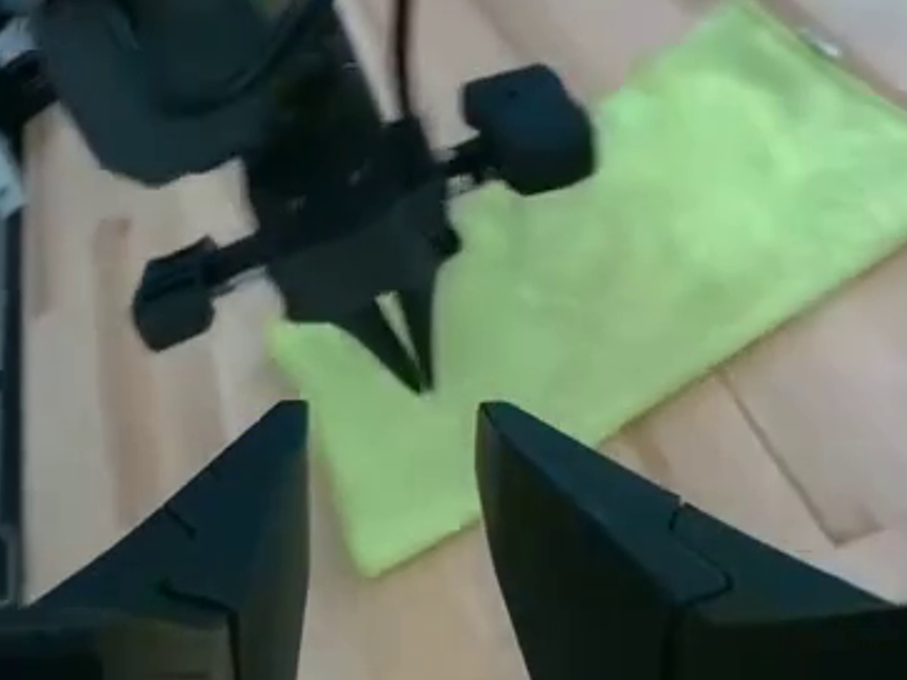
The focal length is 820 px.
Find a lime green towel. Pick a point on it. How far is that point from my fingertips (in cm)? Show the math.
Where the fingertips would meet: at (415, 435), depth ≈ 10.9 cm
Lime green towel: at (775, 176), depth ≈ 35.8 cm
Ahead = object depth - fingertip depth = 35.8 - 10.9 = 24.9 cm
Right of the fingertips ≈ 18.4 cm
Down from the fingertips ≈ -7.2 cm
Total distance = √(ahead² + right² + down²) = √(24.9² + 18.4² + (-7.2)²) = 31.8 cm
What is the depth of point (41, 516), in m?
0.461
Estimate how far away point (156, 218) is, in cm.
55.4
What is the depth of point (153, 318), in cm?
30.8
